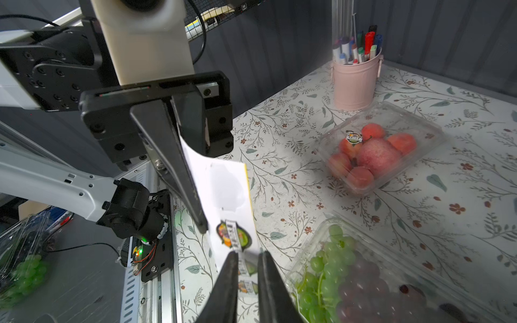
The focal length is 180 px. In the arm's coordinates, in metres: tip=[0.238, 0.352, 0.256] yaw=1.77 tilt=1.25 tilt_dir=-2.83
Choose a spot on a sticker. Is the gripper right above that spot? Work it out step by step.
Sticker: at (354, 138)
Where the gripper would land: (251, 261)
Error right in the picture ≈ 0.145 m
Error up in the picture ≈ 0.227 m
Picture right, in the arm's axes = (cos(yaw), sin(yaw)) = (cos(1.77), sin(1.77)) = (-0.198, 0.980)
Picture up, in the arm's axes = (-sin(yaw), cos(yaw)) = (-0.980, -0.198)
Move = error right · picture right + error up · picture up = 0.145 · (-0.198, 0.980) + 0.227 · (-0.980, -0.198) = (-0.251, 0.097) m
Target = tip + move = (0.238, 0.352) + (-0.251, 0.097) = (-0.013, 0.449) m
Distance to move = √((-0.251)² + 0.097²) = 0.269 m
Lined up (within 0.02 m)? 0.269 ≥ 0.02, so no
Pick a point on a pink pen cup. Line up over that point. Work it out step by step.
Pink pen cup: at (354, 77)
Where the gripper would land: (251, 261)
Error right in the picture ≈ 0.197 m
Error up in the picture ≈ 0.376 m
Picture right, in the arm's axes = (cos(yaw), sin(yaw)) = (cos(1.77), sin(1.77)) = (-0.198, 0.980)
Picture up, in the arm's axes = (-sin(yaw), cos(yaw)) = (-0.980, -0.198)
Move = error right · picture right + error up · picture up = 0.197 · (-0.198, 0.980) + 0.376 · (-0.980, -0.198) = (-0.407, 0.119) m
Target = tip + move = (0.238, 0.352) + (-0.407, 0.119) = (-0.169, 0.471) m
Distance to move = √((-0.407)² + 0.119²) = 0.424 m
Lined up before moving (within 0.02 m)? 0.424 ≥ 0.02, so no
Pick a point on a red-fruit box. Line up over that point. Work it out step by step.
Red-fruit box: at (367, 150)
Where the gripper would land: (251, 261)
Error right in the picture ≈ 0.159 m
Error up in the picture ≈ 0.206 m
Picture right, in the arm's axes = (cos(yaw), sin(yaw)) = (cos(1.77), sin(1.77)) = (-0.198, 0.980)
Picture up, in the arm's axes = (-sin(yaw), cos(yaw)) = (-0.980, -0.198)
Move = error right · picture right + error up · picture up = 0.159 · (-0.198, 0.980) + 0.206 · (-0.980, -0.198) = (-0.233, 0.115) m
Target = tip + move = (0.238, 0.352) + (-0.233, 0.115) = (0.005, 0.467) m
Distance to move = √((-0.233)² + 0.115²) = 0.260 m
Lined up before moving (within 0.02 m)? 0.260 ≥ 0.02, so no
